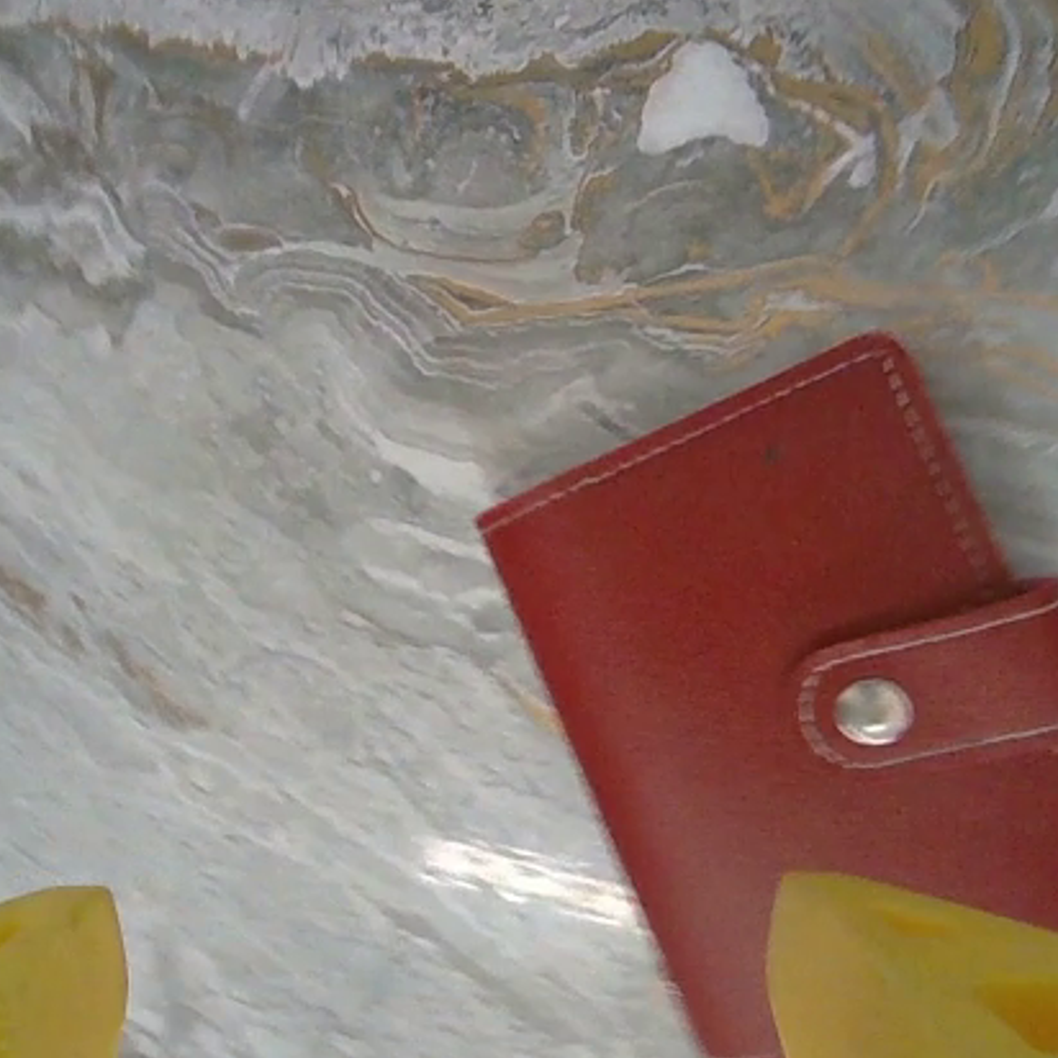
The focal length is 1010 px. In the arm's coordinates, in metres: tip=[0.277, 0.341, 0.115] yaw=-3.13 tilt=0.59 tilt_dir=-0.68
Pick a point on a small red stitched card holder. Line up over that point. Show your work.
Small red stitched card holder: pixel (799, 663)
Spot straight below the gripper: (671, 723)
Offset right in the picture ≈ 0.020 m
Offset up in the picture ≈ 0.012 m
Picture right, in the arm's axes = (cos(yaw), sin(yaw)) = (cos(-3.13), sin(-3.13)) = (-1.000, -0.012)
Picture up, in the arm's axes = (-sin(yaw), cos(yaw)) = (0.012, -1.000)
Move = offset right × picture right + offset up × picture up = 0.020 × (-1.000, -0.012) + 0.012 × (0.012, -1.000) = (-0.020, -0.012) m
Goal = tip + move = (0.277, 0.341) + (-0.020, -0.012) = (0.257, 0.329) m
Distance to move = √((-0.020)² + (-0.012)²) = 0.023 m
Lined up before moving (within 0.02 m)? 0.023 ≥ 0.02, so no
